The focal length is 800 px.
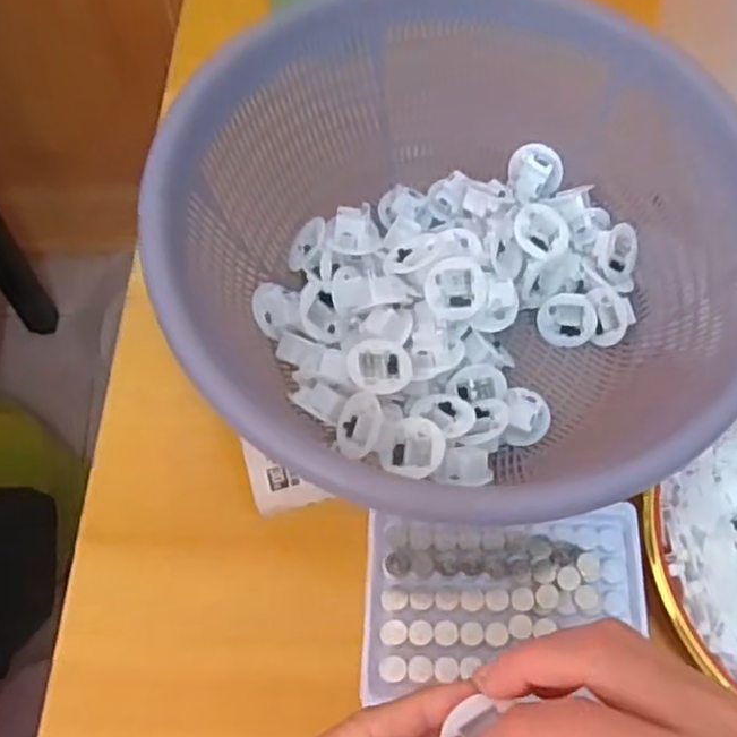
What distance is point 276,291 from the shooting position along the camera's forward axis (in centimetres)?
43.7

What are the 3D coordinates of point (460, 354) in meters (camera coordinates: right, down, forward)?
(0.049, -0.007, 0.422)

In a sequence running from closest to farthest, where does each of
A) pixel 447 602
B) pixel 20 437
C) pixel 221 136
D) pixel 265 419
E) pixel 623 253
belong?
pixel 265 419, pixel 447 602, pixel 221 136, pixel 623 253, pixel 20 437

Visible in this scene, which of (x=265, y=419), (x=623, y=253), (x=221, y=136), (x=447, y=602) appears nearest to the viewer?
(x=265, y=419)

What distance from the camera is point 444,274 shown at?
0.425 metres

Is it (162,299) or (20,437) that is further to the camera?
(20,437)

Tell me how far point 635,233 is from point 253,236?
0.215m

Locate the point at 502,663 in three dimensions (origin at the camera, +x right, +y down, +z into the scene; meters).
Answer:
(0.044, 0.098, 0.260)

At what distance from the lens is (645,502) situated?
15.32 inches

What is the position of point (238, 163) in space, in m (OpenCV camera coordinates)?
(-0.065, -0.104, 0.421)

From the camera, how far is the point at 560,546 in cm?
37.3

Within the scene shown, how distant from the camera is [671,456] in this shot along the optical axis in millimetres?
324

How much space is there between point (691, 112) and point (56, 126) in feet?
2.307

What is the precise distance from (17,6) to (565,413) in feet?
2.066

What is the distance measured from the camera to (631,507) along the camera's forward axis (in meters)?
0.381

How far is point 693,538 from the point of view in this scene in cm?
38.5

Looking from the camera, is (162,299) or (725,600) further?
(725,600)

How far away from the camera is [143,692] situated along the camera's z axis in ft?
1.273

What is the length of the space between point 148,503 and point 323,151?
0.704 feet

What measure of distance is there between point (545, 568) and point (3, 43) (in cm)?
71.8

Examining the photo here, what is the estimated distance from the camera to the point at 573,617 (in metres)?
0.360

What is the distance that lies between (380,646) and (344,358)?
140mm

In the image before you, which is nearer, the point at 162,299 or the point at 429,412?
the point at 162,299
